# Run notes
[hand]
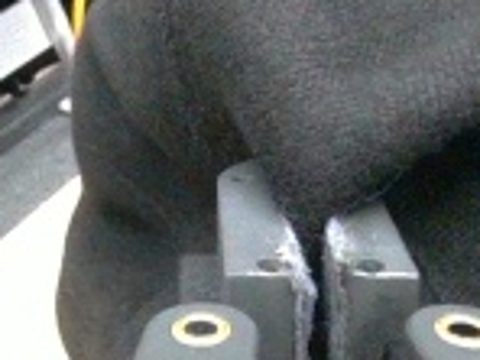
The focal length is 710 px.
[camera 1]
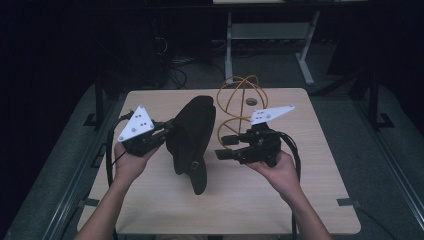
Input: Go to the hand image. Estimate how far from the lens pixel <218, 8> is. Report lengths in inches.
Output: Approx. 4.5 in.
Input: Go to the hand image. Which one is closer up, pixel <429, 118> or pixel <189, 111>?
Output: Pixel <429, 118>.
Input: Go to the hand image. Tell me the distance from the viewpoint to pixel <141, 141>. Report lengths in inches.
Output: Approx. 6.3 in.
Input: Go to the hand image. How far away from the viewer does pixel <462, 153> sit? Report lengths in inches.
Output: Approx. 4.2 in.
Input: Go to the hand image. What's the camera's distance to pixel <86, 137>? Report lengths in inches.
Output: Approx. 6.7 in.
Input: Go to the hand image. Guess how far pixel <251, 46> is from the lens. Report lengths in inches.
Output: Approx. 4.1 in.
